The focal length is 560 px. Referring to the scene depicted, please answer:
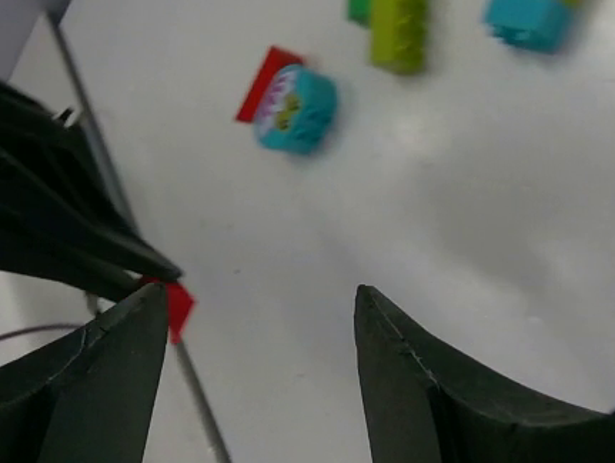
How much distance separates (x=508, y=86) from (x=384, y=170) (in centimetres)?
9.2

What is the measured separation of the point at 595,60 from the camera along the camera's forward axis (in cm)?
29.2

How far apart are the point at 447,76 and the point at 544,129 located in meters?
0.070

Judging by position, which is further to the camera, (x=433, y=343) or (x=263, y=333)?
(x=263, y=333)

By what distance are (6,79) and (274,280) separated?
1.946ft

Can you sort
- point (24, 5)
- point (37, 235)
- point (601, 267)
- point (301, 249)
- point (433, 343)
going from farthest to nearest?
1. point (24, 5)
2. point (301, 249)
3. point (601, 267)
4. point (37, 235)
5. point (433, 343)

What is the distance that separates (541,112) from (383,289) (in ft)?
0.470

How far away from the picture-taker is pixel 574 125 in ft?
0.979

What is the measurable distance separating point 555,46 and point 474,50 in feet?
0.157

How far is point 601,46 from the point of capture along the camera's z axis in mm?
291

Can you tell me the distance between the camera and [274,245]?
43.7cm

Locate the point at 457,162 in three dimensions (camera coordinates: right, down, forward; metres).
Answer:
(0.089, -0.042, 0.340)

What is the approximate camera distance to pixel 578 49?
29.8 cm

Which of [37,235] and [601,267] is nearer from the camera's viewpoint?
[37,235]

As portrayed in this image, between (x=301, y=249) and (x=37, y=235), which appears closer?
(x=37, y=235)

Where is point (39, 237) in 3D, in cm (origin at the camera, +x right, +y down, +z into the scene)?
(-9.5, 0.2, 19.3)

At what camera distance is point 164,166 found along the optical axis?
21.13 inches

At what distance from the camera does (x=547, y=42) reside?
0.967 feet

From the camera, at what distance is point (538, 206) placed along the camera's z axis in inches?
12.15

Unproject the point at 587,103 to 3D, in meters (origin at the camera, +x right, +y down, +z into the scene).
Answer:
(0.144, -0.066, 0.295)

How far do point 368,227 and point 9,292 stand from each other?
2.048 ft

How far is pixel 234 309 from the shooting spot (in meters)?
0.465

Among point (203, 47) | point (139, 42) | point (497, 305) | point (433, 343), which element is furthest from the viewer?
point (139, 42)
